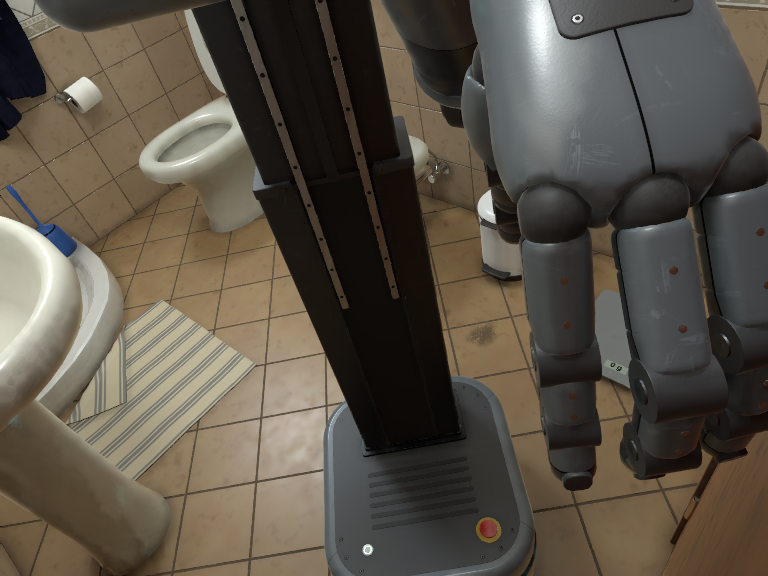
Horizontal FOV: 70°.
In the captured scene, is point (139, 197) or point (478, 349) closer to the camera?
point (478, 349)

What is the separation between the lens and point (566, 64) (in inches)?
5.45

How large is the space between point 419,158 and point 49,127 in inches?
58.95

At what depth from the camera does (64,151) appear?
2.217 meters

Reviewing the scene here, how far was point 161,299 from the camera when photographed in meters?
2.084

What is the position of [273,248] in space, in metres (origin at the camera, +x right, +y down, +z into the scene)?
(-0.441, -0.157, 2.179)

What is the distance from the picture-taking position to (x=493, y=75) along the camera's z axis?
151 millimetres

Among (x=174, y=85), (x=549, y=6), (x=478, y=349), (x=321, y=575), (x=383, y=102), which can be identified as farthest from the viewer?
(x=174, y=85)

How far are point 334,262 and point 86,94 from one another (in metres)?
1.810

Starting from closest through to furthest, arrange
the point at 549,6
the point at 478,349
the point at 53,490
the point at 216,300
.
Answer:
the point at 549,6
the point at 53,490
the point at 478,349
the point at 216,300

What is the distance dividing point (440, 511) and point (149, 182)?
2105mm

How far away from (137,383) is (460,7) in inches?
71.07

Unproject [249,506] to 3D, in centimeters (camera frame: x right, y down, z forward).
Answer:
(-35.4, 57.6, 144.0)

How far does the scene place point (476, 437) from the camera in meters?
1.183

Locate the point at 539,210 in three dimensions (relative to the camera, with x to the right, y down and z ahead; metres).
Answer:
(0.039, -0.019, 0.137)

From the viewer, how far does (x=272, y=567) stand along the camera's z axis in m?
1.320

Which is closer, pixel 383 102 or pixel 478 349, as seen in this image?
pixel 383 102

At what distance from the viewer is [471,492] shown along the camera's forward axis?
1102 millimetres

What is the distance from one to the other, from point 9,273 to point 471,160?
141.8cm

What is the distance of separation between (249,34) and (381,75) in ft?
0.487

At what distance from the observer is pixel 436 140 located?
78.06 inches

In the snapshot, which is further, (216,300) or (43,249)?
(216,300)

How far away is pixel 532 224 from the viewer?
140 millimetres
